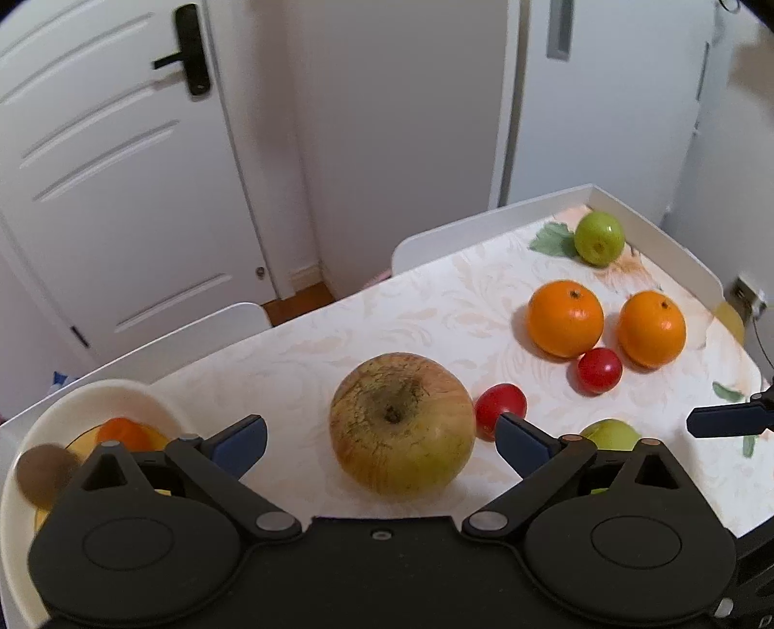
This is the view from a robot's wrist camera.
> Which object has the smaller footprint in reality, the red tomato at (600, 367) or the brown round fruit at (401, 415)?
the red tomato
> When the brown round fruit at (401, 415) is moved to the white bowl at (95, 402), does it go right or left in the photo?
left
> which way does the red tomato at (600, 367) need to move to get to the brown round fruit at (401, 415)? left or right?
left
